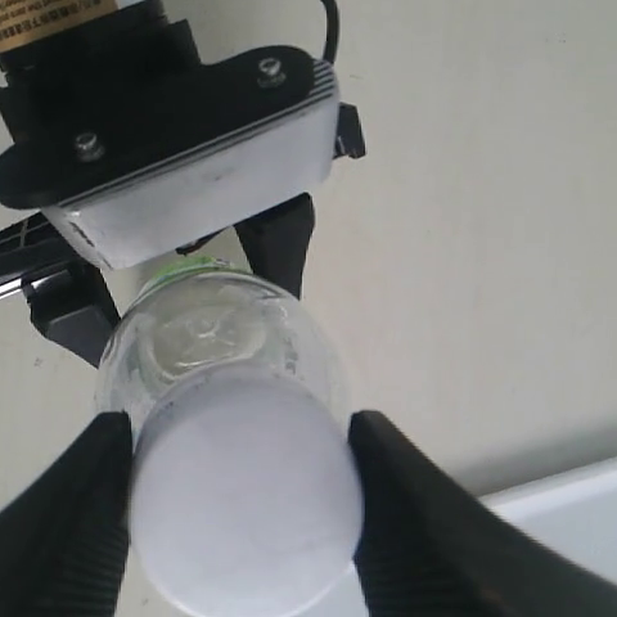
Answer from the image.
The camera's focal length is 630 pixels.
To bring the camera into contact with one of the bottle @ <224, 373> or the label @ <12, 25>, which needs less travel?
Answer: the bottle
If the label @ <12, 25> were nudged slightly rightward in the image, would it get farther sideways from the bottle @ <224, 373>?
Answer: no
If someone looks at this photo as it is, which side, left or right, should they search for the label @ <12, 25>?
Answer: left
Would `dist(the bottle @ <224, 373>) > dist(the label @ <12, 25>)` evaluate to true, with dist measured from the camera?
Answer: no
